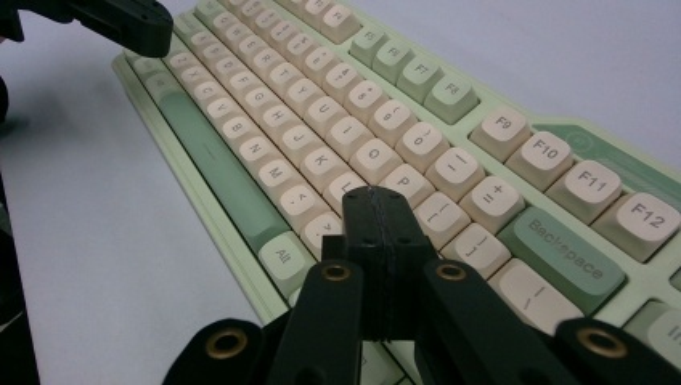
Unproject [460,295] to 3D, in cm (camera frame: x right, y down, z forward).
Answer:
(2.1, 1.8, 6.0)

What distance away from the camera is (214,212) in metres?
0.158

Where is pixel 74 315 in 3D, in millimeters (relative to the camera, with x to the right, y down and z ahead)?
(-128, 59, 167)

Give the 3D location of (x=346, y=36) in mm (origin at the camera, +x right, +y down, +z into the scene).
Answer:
(4, -89, 198)

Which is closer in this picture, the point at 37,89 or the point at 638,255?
the point at 638,255

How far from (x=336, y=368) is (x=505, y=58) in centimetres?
22.2

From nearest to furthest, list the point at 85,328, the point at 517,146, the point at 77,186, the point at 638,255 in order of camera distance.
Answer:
the point at 638,255 → the point at 517,146 → the point at 85,328 → the point at 77,186

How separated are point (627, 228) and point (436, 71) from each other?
9.6 cm

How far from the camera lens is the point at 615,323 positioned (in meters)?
0.109

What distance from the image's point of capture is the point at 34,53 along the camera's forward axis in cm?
30.4

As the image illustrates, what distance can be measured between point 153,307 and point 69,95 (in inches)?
7.86

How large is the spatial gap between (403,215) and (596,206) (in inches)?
3.16

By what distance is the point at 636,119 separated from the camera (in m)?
0.176

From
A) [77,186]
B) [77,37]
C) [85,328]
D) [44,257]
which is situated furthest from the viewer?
[77,37]

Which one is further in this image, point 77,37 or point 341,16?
point 77,37

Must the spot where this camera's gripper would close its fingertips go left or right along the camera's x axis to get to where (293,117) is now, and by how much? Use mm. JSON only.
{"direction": "left", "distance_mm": 32}

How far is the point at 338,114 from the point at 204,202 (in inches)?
2.95

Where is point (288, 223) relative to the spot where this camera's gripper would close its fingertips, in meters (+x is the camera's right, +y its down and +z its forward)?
(-0.031, 0.007, 0.037)

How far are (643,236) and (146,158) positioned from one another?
243 mm

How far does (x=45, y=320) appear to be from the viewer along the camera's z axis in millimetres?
168

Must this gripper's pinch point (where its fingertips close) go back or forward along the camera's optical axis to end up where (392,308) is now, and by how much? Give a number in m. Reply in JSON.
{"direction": "back", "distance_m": 0.038}

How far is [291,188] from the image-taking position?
15.0 cm

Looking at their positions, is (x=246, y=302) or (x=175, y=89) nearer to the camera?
(x=246, y=302)

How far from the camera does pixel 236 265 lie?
0.144 meters

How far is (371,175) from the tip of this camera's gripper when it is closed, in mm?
39

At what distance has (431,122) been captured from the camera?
0.158 metres

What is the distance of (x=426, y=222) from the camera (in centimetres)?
13.3
